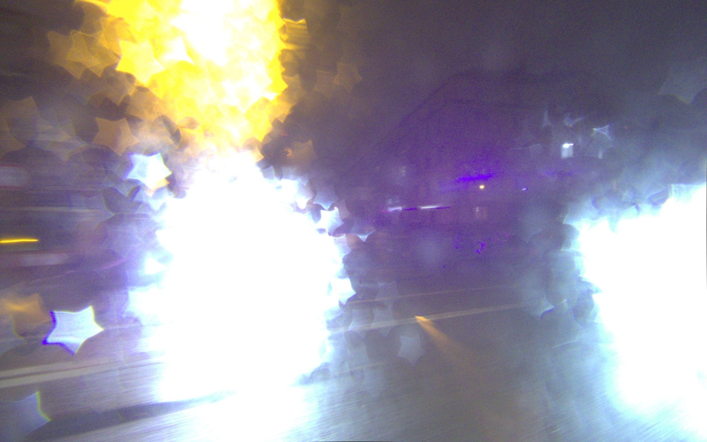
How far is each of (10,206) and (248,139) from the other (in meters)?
13.3

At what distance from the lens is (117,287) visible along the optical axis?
9269 millimetres

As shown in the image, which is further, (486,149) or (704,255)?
(486,149)

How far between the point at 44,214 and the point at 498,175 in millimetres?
35710

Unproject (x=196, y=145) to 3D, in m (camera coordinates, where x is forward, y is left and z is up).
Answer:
(24.83, 10.94, 5.12)

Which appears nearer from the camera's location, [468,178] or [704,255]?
[704,255]

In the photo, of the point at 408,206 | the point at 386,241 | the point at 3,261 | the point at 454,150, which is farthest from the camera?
the point at 408,206

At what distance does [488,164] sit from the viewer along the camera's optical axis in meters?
36.5

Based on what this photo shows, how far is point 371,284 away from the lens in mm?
9780

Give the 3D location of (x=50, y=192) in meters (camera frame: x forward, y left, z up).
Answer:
(9.17, 7.72, 0.75)

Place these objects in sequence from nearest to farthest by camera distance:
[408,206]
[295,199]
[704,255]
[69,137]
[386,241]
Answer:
[704,255] → [69,137] → [386,241] → [408,206] → [295,199]

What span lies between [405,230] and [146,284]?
10.3 metres

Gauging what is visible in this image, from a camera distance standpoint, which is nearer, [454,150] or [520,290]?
[520,290]

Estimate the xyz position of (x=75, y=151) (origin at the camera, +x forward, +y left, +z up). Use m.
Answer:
(9.74, 7.54, 1.85)

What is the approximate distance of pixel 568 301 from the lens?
7.04 meters

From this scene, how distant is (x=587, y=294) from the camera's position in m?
7.78

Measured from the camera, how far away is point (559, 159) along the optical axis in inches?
1440

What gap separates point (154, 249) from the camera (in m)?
10.2

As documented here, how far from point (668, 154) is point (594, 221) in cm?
1825

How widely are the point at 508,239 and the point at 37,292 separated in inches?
825

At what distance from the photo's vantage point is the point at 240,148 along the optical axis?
25.9 meters

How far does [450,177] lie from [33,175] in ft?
106

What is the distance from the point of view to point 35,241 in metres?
8.32
